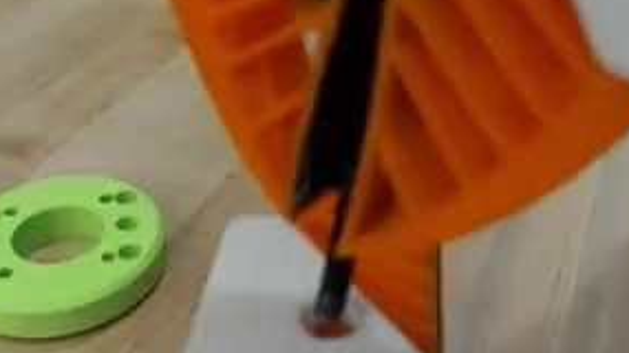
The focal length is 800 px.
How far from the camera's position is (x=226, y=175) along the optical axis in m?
0.445

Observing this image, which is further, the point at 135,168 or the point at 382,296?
the point at 135,168

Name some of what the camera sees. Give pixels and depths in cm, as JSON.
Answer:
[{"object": "screw", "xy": [332, 294], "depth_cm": 13.1}]

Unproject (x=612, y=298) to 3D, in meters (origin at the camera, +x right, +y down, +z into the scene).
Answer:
(0.142, 0.059, 0.375)

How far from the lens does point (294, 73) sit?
0.456 ft

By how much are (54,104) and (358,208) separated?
0.396 metres

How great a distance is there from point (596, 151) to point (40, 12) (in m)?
0.540

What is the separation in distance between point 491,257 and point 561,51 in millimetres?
304

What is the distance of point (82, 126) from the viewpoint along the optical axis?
478 mm

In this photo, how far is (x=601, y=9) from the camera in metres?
0.093

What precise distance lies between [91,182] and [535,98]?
1.070 ft

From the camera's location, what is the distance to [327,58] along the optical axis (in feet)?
0.422

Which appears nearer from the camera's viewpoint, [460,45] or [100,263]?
[460,45]

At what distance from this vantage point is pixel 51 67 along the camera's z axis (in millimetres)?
527

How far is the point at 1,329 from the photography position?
13.89 inches

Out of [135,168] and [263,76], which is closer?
[263,76]

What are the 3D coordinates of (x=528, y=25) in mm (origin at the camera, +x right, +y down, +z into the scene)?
(30, -21, 109)

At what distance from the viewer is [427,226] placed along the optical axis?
0.131 m
